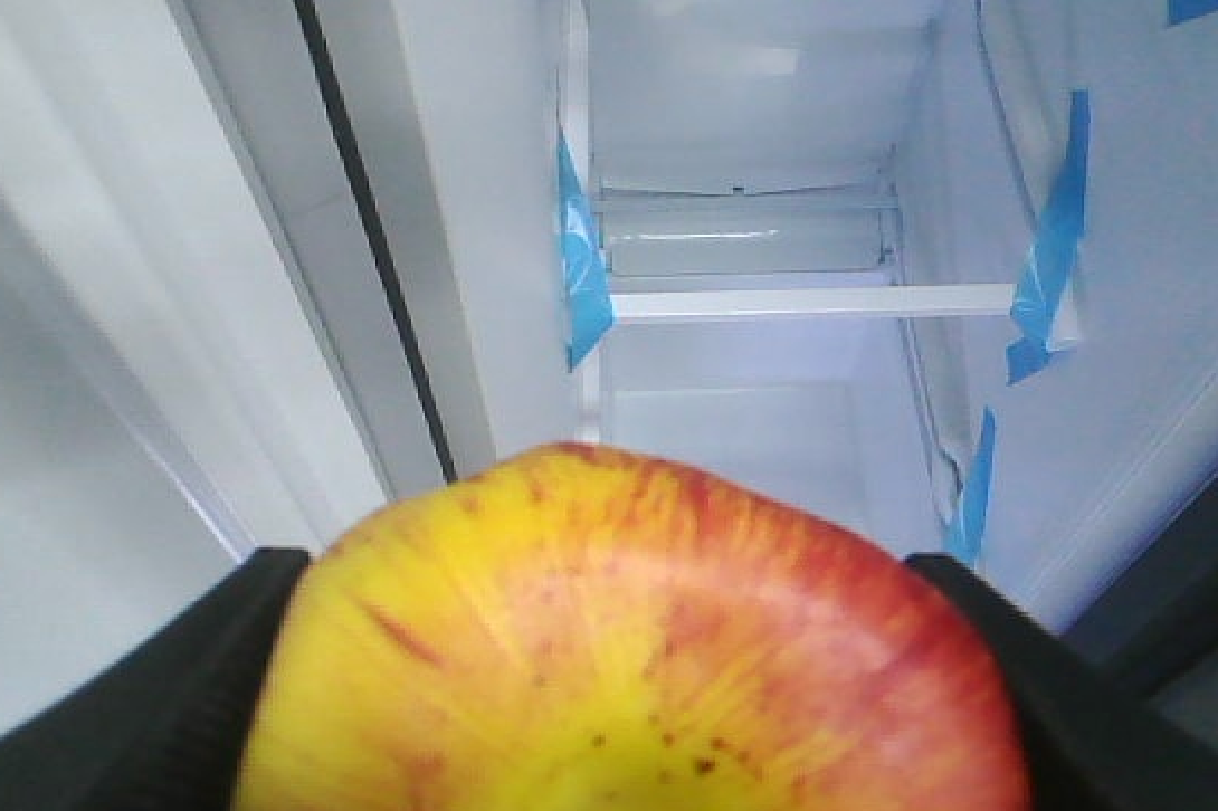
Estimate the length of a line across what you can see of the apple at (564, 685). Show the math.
Actual size ≈ 5.8 cm
Edges: (264, 685), (1002, 685)
Apparent size = 1002 - 264 = 738 px
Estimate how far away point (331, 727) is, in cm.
8.3
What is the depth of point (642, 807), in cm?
7.8
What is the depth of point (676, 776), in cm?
7.6
